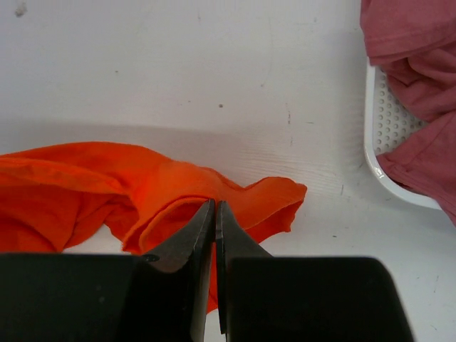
1. gripper pushed 50 centimetres where it points... still short of the pink cloth at x=409, y=33? Return a boolean.
False
2. Relative to my fingertips, how far to the side is the pink cloth at x=409, y=33? No need to be exact.
20 centimetres right
